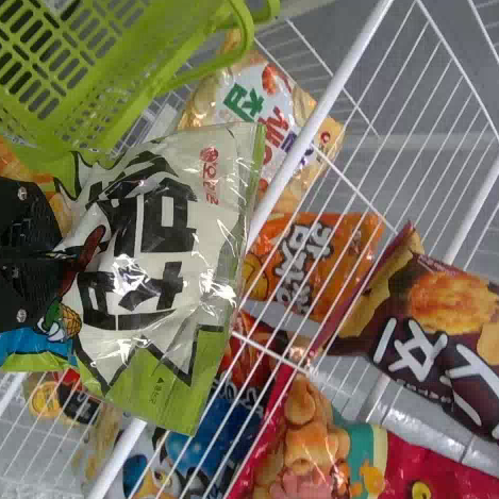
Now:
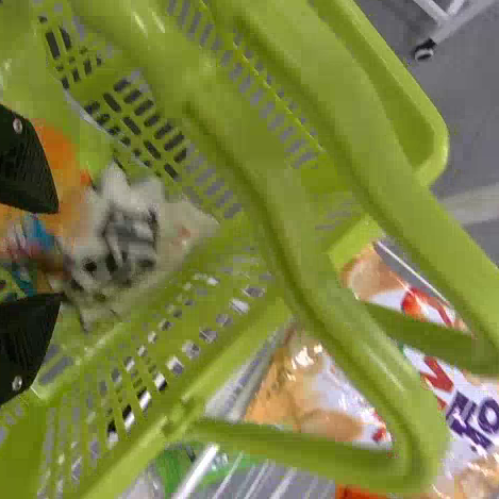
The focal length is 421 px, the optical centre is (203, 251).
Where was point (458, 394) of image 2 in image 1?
[290, 132]
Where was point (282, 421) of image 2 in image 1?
[190, 149]
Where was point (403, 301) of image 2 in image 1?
[263, 72]
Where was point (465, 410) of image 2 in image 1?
[293, 140]
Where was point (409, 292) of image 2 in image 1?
[266, 66]
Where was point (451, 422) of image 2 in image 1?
[286, 148]
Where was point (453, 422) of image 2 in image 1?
[287, 148]
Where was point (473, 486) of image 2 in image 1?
[295, 187]
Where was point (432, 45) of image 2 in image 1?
out of view
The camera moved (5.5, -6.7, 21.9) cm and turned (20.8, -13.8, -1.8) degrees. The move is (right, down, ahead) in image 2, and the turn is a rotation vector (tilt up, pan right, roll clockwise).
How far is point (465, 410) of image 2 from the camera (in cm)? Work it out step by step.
Same point in image 1: (293, 140)
Lens distortion: small
Without the rotation = (293, 140) rotated by (-20.8, 13.8, 1.8) degrees = (405, 298)
Parallax in y = 298 - 410 = -112 px
Pixels from centre = 298 - 251 = 47 px
Depth = (focal length * move down - pixels from centre * move ahead) / parallax = (421 * (-6.7) - 47 * 21.9) / (-112) = (-2820.7 - 1029.3) / (-112) = -3850 / (-112) = 34.4 cm
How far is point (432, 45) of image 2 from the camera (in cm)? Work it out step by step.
Same point in image 1: out of view, so can't triangulate
Depth by eye ~ 123.8 cm
